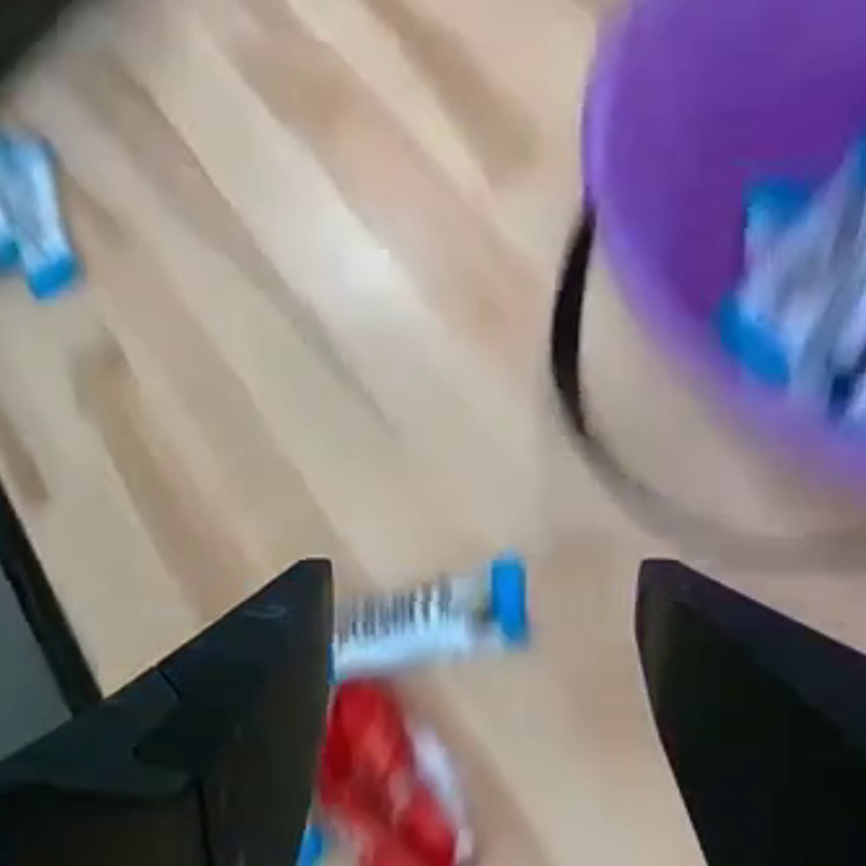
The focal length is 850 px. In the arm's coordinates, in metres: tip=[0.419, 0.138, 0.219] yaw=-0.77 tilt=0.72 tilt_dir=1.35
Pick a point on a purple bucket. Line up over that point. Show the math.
Purple bucket: at (745, 86)
Going straight down, the gripper lands at: (710, 639)
Error right in the picture ≈ 0.032 m
Error up in the picture ≈ 0.169 m
Picture right, in the arm's axes = (cos(yaw), sin(yaw)) = (cos(-0.77), sin(-0.77)) = (0.718, -0.696)
Picture up, in the arm's axes = (-sin(yaw), cos(yaw)) = (0.696, 0.718)
Move = error right × picture right + error up × picture up = 0.032 × (0.718, -0.696) + 0.169 × (0.696, 0.718) = (0.141, 0.099) m
Target = tip + move = (0.419, 0.138) + (0.141, 0.099) = (0.560, 0.237) m
Length of the move = √(0.141² + 0.099²) = 0.172 m
Lined up to begin with (within 0.02 m)? 0.172 ≥ 0.02, so no
